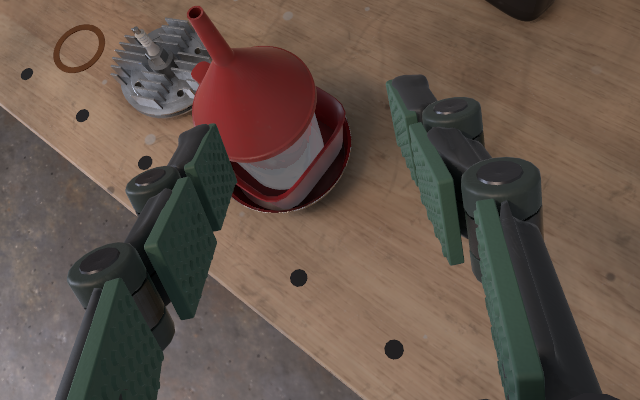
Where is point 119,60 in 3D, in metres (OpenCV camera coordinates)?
(-0.244, -0.169, 0.642)

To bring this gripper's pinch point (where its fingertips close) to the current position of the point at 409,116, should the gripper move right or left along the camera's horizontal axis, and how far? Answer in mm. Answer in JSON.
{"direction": "right", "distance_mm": 29}

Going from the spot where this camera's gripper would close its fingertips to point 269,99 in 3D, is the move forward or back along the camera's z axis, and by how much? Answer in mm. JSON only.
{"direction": "forward", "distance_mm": 259}

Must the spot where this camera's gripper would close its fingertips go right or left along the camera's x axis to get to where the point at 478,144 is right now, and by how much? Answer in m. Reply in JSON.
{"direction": "right", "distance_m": 0.046}

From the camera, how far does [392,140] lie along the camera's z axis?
580mm

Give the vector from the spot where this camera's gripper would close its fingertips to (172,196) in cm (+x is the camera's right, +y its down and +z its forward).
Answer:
(-3.6, 1.2, -2.8)

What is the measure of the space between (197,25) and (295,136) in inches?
4.89

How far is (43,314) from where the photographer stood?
5.170ft

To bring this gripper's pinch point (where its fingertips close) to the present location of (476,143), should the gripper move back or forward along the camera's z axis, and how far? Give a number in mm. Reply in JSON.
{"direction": "back", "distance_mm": 31}

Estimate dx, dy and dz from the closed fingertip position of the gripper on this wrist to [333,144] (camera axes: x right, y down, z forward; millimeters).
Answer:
(17, -42, 358)

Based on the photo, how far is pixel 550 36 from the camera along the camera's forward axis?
1.916 feet

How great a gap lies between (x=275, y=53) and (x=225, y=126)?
79 mm

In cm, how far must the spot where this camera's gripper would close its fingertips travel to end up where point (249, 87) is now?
26.5

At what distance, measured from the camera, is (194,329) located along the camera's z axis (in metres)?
1.47

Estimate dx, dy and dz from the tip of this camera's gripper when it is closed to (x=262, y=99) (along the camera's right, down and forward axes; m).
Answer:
(-0.042, -0.068, 0.256)

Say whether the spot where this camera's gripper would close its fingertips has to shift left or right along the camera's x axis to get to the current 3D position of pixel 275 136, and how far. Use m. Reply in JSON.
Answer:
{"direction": "left", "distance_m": 0.033}

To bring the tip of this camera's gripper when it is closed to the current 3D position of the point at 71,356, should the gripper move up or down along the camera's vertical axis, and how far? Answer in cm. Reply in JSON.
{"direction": "down", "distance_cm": 4.1}

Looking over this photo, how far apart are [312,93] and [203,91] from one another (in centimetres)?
9.2

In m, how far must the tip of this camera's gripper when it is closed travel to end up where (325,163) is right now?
0.37

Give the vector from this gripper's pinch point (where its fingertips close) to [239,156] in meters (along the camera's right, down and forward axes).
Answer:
(-0.065, -0.024, 0.281)
